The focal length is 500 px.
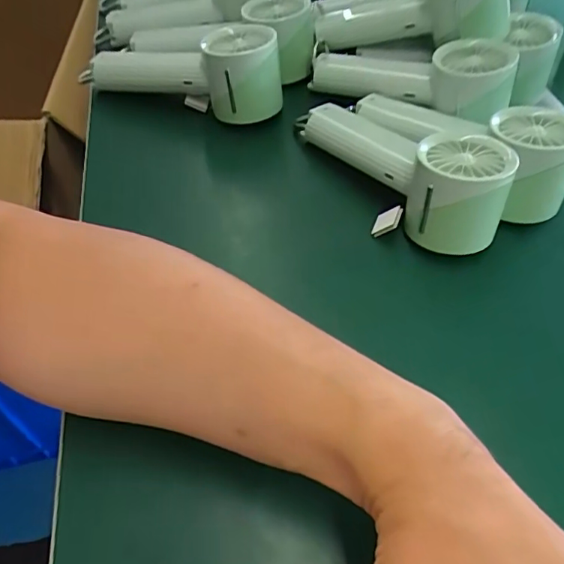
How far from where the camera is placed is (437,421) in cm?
19.4

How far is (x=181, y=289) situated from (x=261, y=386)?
5.9cm

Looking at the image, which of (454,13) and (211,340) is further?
(454,13)

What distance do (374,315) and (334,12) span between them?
317mm

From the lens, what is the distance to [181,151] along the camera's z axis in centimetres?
46.1

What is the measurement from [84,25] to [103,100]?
145mm

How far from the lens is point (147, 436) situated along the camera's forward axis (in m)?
0.266

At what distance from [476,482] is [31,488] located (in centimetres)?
106.0

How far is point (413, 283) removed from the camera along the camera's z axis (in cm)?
36.3

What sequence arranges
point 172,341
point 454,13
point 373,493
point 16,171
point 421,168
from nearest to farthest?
point 373,493 → point 172,341 → point 421,168 → point 454,13 → point 16,171

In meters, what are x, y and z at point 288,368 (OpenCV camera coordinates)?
(0.003, 0.037, 0.212)

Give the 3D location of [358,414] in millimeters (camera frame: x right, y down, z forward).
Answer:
(29, 51, 195)

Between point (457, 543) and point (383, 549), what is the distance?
0.094 ft

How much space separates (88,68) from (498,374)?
428 mm

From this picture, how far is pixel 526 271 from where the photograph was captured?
0.349m

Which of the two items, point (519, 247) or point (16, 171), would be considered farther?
point (16, 171)

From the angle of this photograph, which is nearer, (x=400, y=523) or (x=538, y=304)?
(x=400, y=523)

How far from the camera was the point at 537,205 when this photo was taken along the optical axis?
1.156ft

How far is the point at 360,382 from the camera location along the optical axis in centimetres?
20.5

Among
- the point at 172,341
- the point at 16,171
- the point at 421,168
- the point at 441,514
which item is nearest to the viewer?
the point at 441,514

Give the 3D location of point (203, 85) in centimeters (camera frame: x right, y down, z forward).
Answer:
(-6.5, -16.3, 41.7)

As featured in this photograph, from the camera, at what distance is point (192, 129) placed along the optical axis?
44.9cm

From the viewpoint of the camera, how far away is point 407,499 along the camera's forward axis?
0.176m
